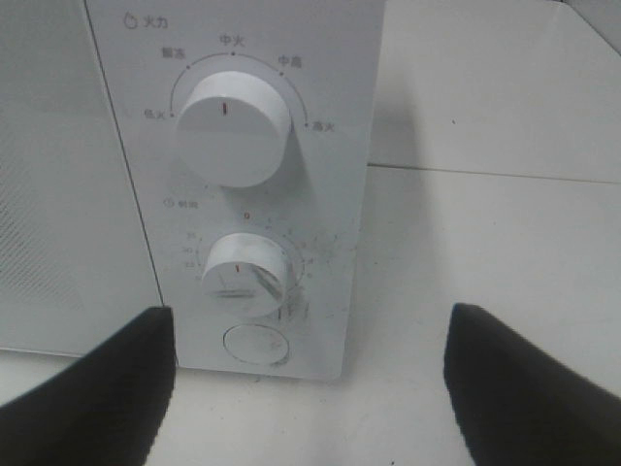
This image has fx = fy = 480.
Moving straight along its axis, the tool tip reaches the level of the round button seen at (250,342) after 12cm.
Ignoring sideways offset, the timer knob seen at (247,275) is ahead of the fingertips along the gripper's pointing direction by 8cm.
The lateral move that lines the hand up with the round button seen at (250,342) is 3cm left.
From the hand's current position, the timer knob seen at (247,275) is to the left.
